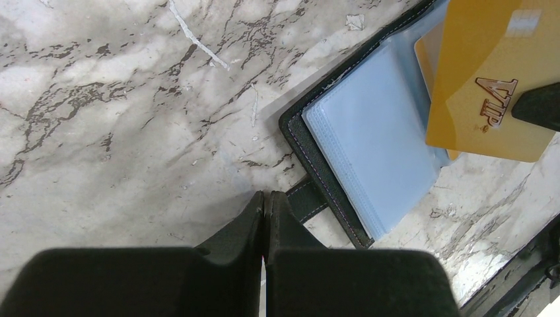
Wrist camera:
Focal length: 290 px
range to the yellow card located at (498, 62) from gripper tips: 12.1 cm
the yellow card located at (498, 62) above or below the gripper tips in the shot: above
